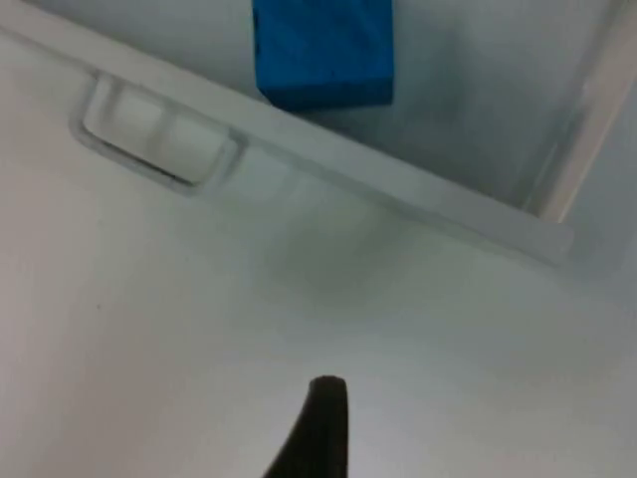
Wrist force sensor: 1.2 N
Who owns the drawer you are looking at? Can't tell from a photo.
Say whether the block at pixel (324, 49) sits closer to the lens than the spot at pixel (181, 115) does. yes
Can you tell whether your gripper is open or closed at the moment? Not clearly; only one dark tip shows.
What's the z-distance of the handle at pixel (154, 139) from the camera? approximately 27.4 cm
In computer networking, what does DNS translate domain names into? IP addresses
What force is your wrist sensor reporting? My wrist sensor is reporting 1.2 N.
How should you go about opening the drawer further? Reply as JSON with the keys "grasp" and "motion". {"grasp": "hook or grip the handle", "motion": "pull slowly and straight outward"}
